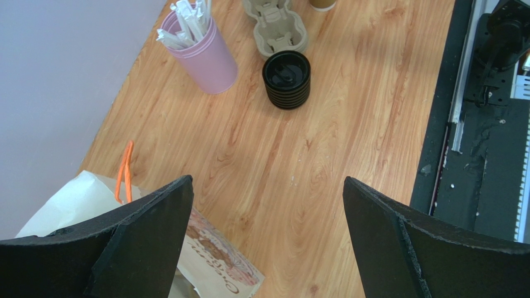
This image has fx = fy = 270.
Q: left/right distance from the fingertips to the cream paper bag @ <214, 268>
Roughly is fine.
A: left: 65 millimeters
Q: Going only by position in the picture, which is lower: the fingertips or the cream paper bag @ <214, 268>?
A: the cream paper bag @ <214, 268>
